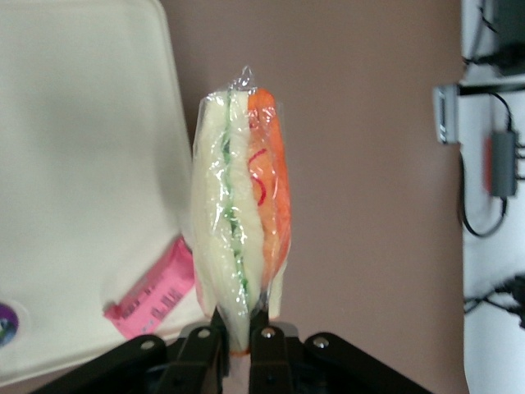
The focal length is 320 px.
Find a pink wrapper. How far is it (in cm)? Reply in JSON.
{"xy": [152, 300], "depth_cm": 32.9}
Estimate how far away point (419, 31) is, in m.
0.41
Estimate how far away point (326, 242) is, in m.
0.42
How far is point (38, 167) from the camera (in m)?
0.32
